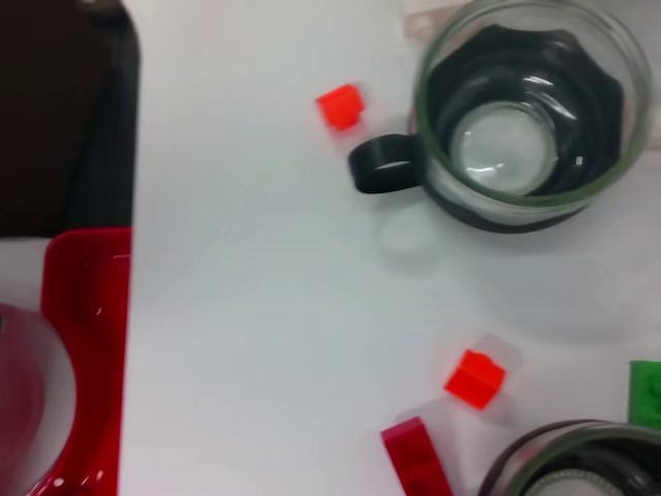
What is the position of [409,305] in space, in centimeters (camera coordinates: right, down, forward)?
(2.8, 2.2, 24.3)

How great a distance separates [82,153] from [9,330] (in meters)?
0.51

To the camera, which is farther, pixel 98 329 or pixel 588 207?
pixel 98 329

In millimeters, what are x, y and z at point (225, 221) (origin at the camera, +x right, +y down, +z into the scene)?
(-46, -12, 258)

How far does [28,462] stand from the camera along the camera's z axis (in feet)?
2.27

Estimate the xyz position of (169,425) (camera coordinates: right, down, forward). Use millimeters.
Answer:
(-64, 67, 242)

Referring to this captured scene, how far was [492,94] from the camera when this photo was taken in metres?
0.25

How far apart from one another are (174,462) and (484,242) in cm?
14.6

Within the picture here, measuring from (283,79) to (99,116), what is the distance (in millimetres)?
968

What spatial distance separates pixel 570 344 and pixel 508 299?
0.03 m

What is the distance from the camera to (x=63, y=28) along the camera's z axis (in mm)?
990

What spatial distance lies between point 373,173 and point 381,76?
55 millimetres

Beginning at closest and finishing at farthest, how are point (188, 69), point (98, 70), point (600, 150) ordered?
point (600, 150) → point (188, 69) → point (98, 70)

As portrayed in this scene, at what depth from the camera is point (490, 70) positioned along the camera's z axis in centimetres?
24.4

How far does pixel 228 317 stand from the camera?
0.817 feet

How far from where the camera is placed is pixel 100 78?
1.12 m

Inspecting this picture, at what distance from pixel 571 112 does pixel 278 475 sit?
6.97 inches

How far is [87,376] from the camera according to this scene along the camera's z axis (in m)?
0.73

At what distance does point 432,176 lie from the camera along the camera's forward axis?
227 millimetres

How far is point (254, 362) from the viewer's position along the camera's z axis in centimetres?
24.4

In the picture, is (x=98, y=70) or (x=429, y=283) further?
(x=98, y=70)

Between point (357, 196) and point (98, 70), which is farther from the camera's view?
point (98, 70)

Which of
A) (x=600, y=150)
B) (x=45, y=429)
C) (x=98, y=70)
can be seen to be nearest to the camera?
(x=600, y=150)
